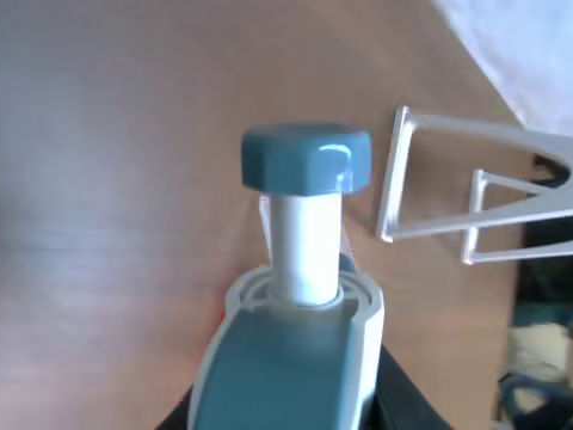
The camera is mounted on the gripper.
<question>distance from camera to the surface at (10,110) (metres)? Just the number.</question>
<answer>0.214</answer>
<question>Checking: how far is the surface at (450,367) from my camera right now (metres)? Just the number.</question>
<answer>0.777</answer>
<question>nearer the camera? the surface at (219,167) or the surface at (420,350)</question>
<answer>surface at (219,167)</answer>
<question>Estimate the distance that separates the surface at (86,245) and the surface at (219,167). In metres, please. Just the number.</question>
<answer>0.120</answer>
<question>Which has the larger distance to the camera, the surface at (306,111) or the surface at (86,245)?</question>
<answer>surface at (306,111)</answer>
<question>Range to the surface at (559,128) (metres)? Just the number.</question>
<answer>0.823</answer>
